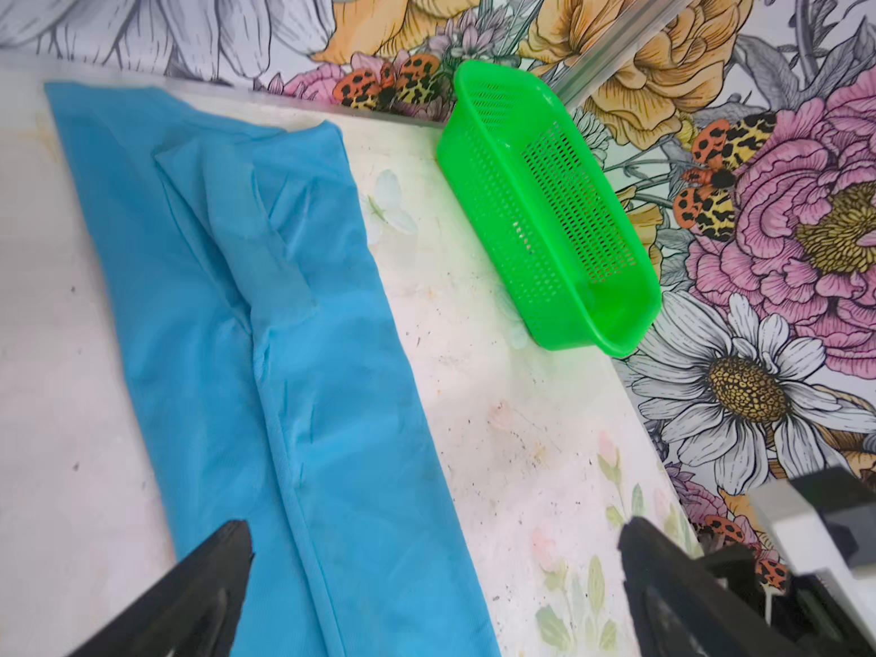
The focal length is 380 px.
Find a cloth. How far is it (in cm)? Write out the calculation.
Pixel: (268, 373)
Endpoints: (139, 421), (398, 341)
Apparent span = sqrt((398 - 139)^2 + (421 - 341)^2) = 271 px
Real span: about 19.8 cm
Distance from the camera = focal length * real span / apparent span = 380 * 19.8 / 271 = 27.8 cm
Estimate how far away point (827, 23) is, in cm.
43.7
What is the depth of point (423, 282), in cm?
41.7
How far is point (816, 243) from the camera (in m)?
0.48
